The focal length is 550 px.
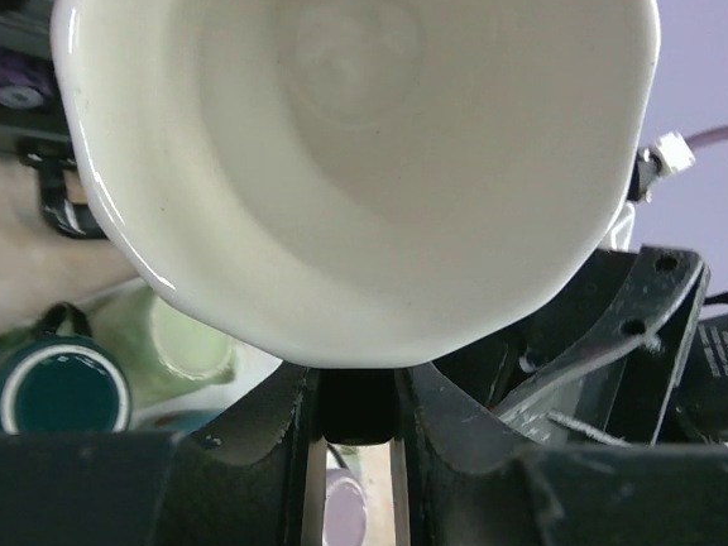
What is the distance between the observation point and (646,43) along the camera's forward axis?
81 millimetres

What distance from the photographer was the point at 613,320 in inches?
7.76

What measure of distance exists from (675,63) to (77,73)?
2.682 ft

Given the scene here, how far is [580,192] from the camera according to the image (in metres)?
0.090

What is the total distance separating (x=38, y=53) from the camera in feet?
1.018

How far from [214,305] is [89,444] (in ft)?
0.176

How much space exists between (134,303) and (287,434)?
0.324 m

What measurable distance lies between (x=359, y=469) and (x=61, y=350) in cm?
40.2

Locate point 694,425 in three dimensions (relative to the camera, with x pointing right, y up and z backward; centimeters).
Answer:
(15.4, -7.1, -25.5)

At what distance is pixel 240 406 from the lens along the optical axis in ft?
0.294

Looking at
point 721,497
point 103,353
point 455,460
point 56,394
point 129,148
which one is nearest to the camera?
point 721,497

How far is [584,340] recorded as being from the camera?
19.1cm

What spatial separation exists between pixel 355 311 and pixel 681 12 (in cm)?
80.9

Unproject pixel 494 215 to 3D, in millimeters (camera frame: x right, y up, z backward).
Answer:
(24, 11, -101)

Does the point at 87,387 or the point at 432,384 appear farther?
the point at 87,387

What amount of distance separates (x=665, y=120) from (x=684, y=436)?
602 mm

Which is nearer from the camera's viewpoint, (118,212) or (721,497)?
(721,497)

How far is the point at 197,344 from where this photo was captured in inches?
15.16

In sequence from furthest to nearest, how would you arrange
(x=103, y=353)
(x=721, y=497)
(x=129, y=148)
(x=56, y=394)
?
(x=103, y=353), (x=56, y=394), (x=129, y=148), (x=721, y=497)

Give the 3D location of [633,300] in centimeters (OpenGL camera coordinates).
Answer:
(9.9, -1.0, -20.1)

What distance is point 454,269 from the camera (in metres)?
0.098

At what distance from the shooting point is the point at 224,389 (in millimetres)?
502
